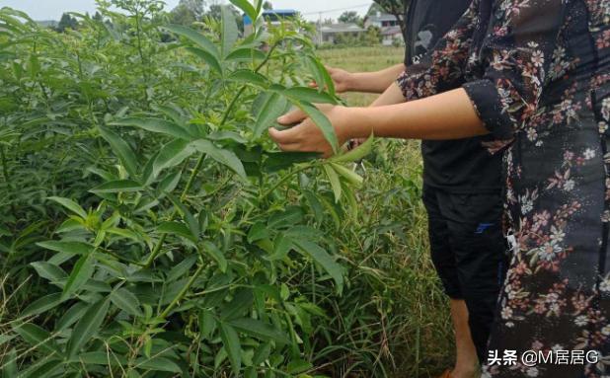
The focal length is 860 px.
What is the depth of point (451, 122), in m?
1.814
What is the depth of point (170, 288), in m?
1.808
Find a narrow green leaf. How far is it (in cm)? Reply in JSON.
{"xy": [154, 126], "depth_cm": 161.6}
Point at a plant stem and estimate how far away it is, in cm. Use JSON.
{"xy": [201, 159], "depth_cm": 167.4}
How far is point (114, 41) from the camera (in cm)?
244.6
